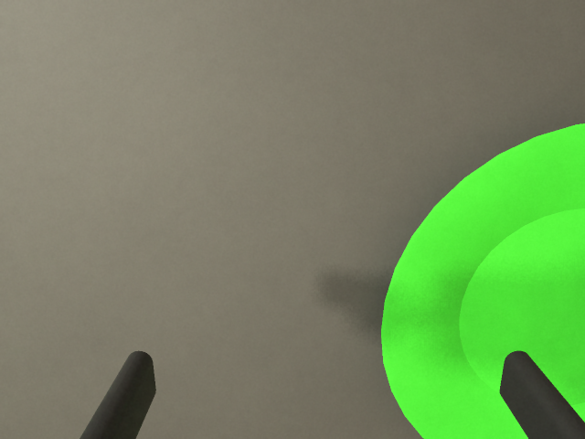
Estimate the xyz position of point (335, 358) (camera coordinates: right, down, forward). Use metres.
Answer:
(0.025, 0.079, 0.256)

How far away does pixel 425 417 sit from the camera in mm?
249

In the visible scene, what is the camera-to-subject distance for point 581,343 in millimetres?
248

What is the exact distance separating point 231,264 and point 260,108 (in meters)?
0.083

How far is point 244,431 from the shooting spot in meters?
0.271

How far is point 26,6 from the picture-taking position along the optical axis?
20.5cm

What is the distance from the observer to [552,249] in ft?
0.763

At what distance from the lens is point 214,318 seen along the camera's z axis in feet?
0.818

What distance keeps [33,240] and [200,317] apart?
0.316ft

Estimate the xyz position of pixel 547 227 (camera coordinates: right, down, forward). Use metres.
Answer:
(0.130, 0.004, 0.229)

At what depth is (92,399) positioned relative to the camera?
10.42 inches

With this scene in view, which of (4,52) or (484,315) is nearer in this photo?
(4,52)

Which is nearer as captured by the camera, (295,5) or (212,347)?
(295,5)

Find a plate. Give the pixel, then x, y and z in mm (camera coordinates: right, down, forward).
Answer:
[492,292], at (106, 39, 240)

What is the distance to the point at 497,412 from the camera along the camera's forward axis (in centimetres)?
25.7

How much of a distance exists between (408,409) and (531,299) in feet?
0.291

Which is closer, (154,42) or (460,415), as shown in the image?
(154,42)

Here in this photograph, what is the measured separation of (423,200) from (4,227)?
0.217m
